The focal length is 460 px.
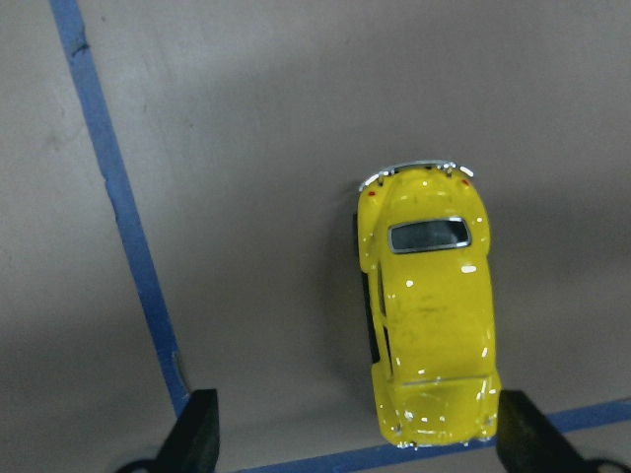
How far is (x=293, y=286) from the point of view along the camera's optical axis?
18.7cm

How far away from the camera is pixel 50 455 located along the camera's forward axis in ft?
0.679

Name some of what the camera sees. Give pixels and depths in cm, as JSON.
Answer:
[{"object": "yellow beetle car", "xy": [429, 315], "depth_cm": 15.3}]

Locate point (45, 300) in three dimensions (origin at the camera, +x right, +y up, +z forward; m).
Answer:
(-0.116, -0.026, 0.194)

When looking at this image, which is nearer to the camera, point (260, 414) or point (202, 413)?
point (202, 413)

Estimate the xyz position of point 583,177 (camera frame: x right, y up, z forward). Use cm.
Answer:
(10.0, 2.3, 17.3)

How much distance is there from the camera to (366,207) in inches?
6.36

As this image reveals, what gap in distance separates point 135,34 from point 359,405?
173 millimetres

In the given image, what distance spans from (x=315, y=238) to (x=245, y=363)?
61 mm

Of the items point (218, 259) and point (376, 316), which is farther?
point (218, 259)

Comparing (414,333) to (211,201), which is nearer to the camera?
(414,333)

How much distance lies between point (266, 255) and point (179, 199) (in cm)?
4.1

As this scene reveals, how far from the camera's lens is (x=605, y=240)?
0.177 m

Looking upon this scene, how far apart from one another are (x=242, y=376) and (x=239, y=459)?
0.039 m

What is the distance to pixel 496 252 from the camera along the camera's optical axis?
0.180 metres

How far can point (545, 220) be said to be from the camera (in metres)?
0.177

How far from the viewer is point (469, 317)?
0.501 ft

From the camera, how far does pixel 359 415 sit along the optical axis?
0.195 m
